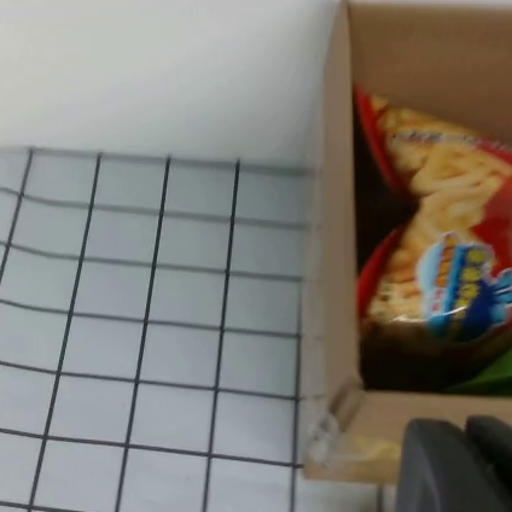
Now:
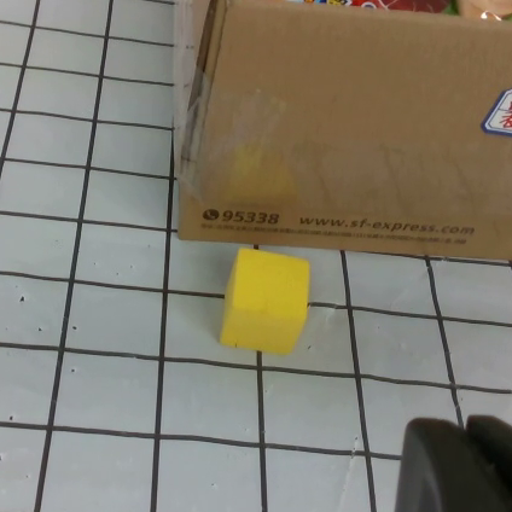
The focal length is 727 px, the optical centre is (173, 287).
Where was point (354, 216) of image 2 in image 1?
hidden
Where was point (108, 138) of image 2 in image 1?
[235, 350]
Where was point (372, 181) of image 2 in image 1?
hidden
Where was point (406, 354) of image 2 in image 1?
out of view
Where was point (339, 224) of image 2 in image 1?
hidden
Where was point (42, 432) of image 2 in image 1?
out of view
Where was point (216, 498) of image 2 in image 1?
out of view
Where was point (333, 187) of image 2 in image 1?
hidden
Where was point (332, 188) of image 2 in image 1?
hidden
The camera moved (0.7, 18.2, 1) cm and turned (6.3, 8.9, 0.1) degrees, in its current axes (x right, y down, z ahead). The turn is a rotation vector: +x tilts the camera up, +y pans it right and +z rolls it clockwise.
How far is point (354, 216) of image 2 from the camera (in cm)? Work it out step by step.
In image 1: hidden, so can't triangulate
Estimated depth ≈ 38.1 cm
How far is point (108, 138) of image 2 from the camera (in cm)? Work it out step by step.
In image 1: (235, 350)
Lens distortion: small
Corrected for the turn = (235, 350) rotated by (-6.3, -8.9, -0.1) degrees = (122, 432)
Disparity in y = 432 - 138 = 294 px
Pixels from centre = 432 - 287 = 145 px
Depth = (focal length · move down - pixels from centre · move ahead) / disparity = (727 · 18.2 - 145 · 1) / 294 = (13231.4 - 145) / 294 = 13086.4 / 294 = 44.5 cm
